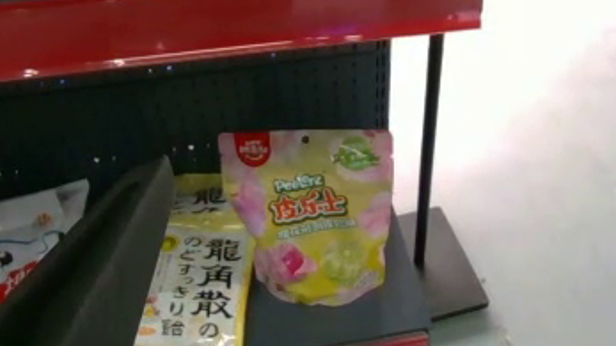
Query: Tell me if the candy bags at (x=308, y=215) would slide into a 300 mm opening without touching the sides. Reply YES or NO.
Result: YES
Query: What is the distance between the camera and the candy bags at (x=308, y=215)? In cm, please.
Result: 59.7
